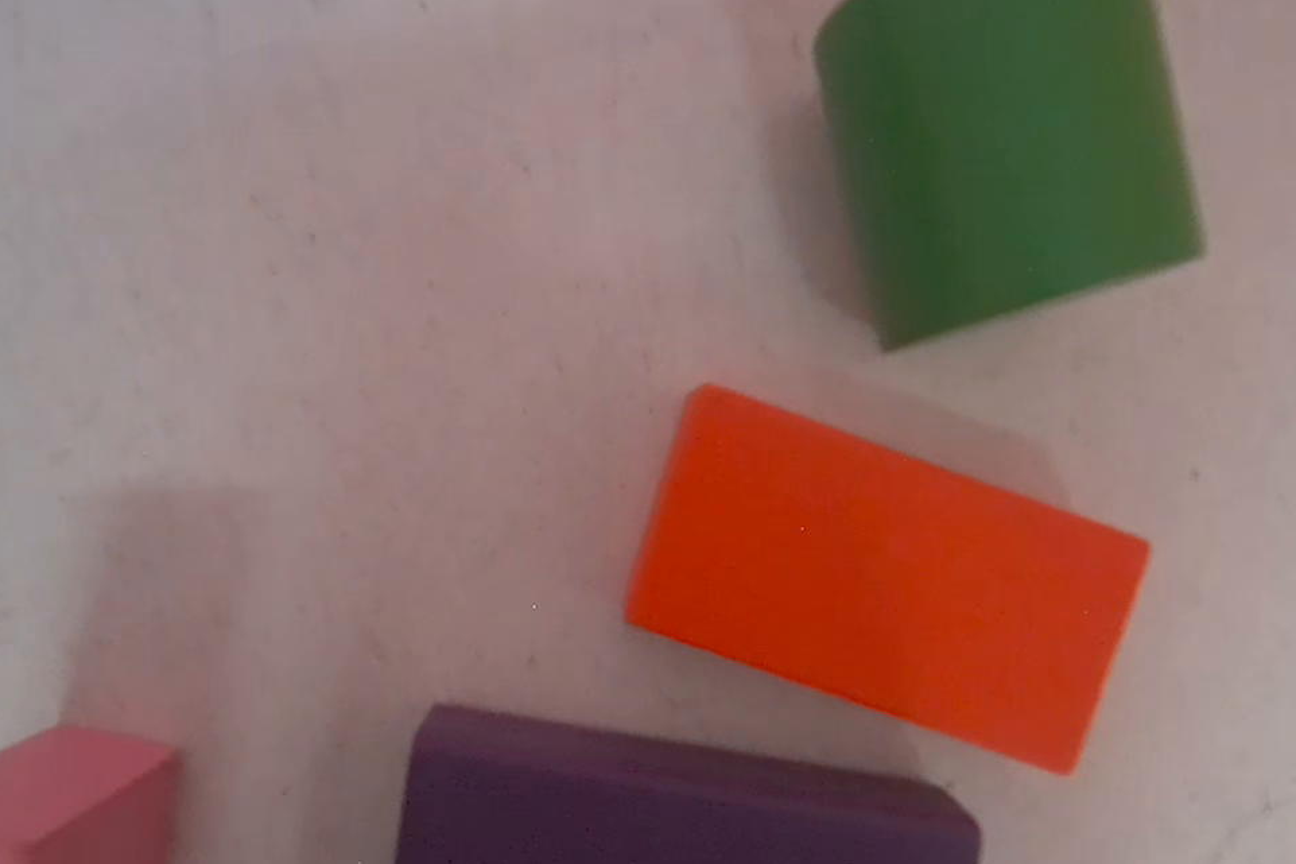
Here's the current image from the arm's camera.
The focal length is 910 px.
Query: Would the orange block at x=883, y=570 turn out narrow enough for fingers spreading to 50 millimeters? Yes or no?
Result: Yes.
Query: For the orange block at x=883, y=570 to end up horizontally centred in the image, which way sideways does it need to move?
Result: Left.
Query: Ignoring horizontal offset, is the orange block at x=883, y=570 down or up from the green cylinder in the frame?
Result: Down.
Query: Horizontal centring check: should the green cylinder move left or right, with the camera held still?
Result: Left.
